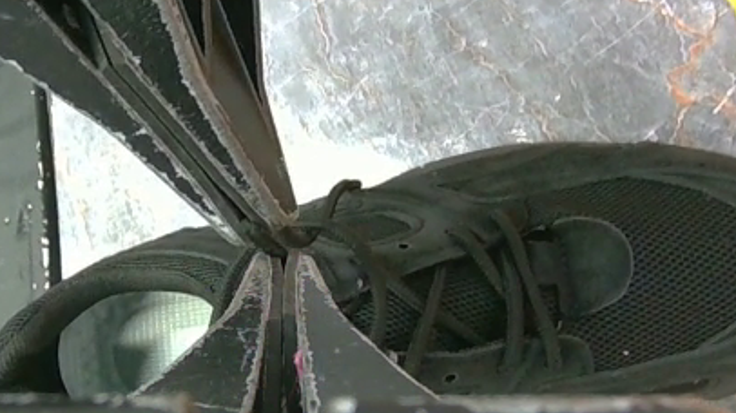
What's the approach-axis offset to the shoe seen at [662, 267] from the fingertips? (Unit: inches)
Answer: 1.2 in.
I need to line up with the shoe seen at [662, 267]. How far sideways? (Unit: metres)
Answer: Right by 0.107 m.
